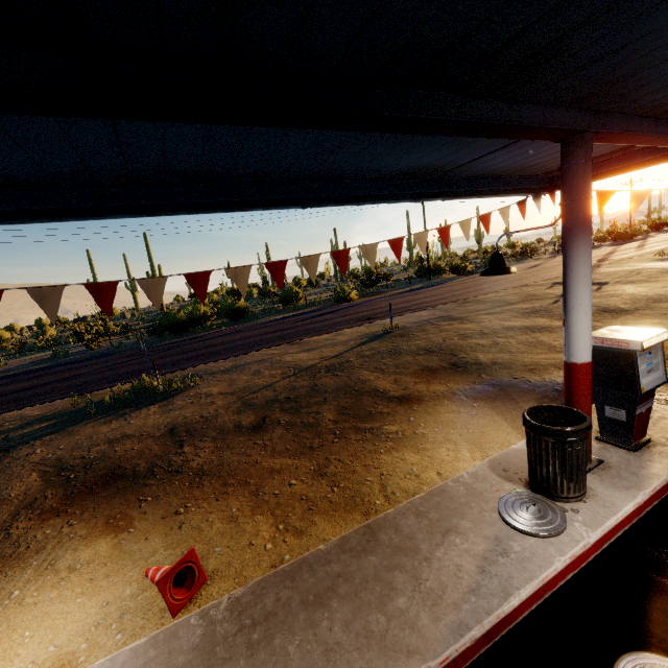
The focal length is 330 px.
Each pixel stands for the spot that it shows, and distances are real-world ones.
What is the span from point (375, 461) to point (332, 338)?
328 inches

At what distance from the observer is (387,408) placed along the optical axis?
687cm

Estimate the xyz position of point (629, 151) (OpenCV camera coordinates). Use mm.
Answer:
(5015, -3087, 5660)

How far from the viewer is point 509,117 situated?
2953 mm

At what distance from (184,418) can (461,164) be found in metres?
7.45

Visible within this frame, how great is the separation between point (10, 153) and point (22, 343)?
34664mm

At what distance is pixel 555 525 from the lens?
336 centimetres

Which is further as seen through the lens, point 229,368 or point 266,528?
point 229,368

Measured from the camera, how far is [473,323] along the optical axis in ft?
40.8

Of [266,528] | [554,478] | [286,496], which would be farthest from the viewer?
[286,496]

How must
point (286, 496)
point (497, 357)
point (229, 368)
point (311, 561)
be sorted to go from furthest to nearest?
point (229, 368) > point (497, 357) > point (286, 496) > point (311, 561)

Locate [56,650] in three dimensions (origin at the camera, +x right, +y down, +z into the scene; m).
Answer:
(-2.54, 2.90, 3.06)

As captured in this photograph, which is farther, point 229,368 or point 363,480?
point 229,368

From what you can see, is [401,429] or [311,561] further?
[401,429]

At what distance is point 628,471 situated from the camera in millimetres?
4035

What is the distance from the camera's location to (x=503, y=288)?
18.9 m

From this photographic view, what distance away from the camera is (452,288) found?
22.7 meters

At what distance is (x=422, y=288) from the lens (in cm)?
2597

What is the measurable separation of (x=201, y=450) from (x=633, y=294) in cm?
1630

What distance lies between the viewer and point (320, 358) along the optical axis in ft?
35.7

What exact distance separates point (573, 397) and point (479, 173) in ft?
12.7

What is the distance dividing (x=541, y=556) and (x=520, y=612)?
55 cm

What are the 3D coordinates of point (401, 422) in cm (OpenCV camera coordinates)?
(128, 167, 633)
